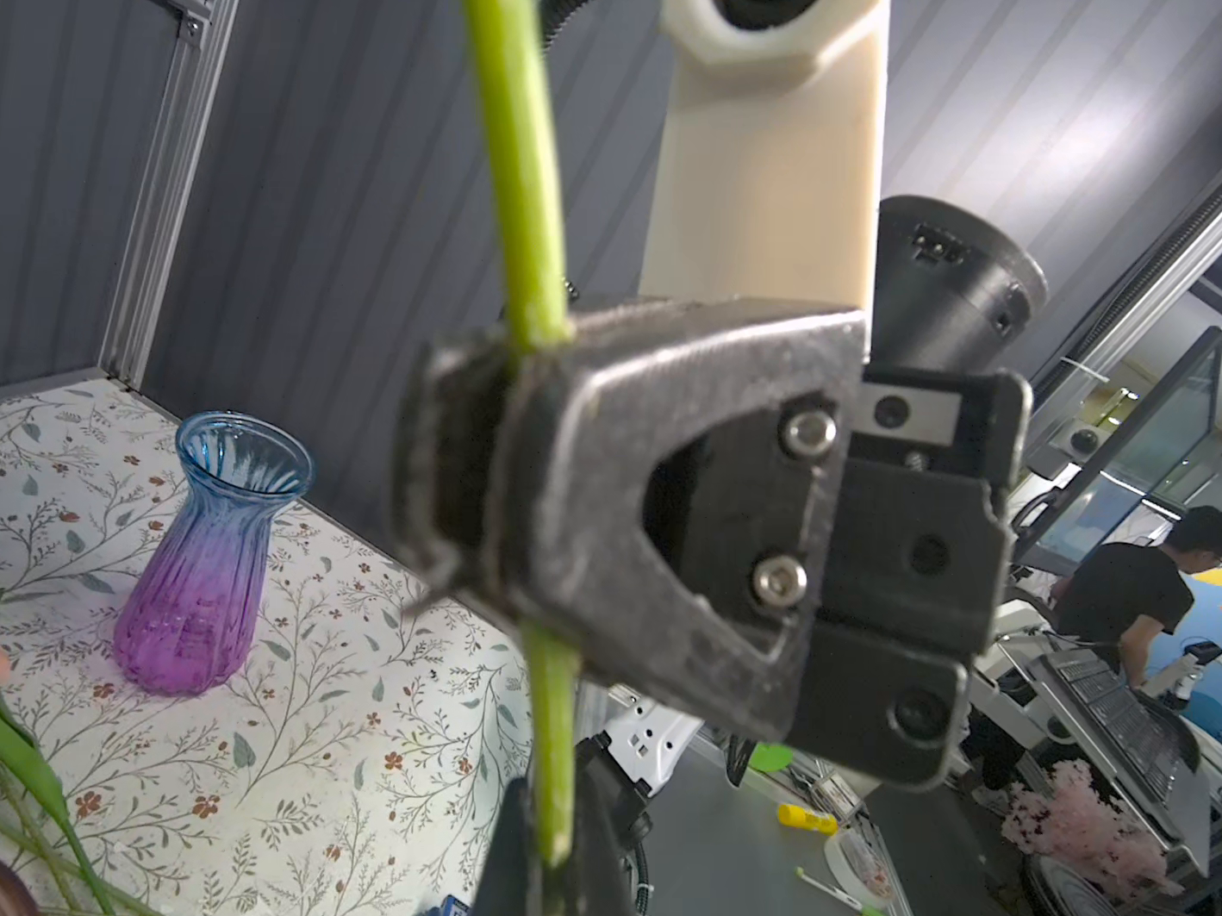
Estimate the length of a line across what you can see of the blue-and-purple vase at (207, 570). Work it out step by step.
True size ~ 22.8 cm
Edge pixels: (168, 695), (256, 419)
Apparent size = sqrt((256 - 168)**2 + (695 - 419)**2) = 290 px
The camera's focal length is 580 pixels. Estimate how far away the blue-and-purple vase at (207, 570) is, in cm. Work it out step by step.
Depth = focal length * true size / apparent size = 580 * 22.8 / 290 = 45.6 cm
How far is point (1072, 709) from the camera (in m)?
0.508
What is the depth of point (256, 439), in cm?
47.7
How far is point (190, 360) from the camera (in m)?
0.822
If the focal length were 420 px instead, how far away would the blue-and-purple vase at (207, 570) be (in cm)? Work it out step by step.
Depth = focal length * true size / apparent size = 420 * 22.8 / 290 = 33.0 cm
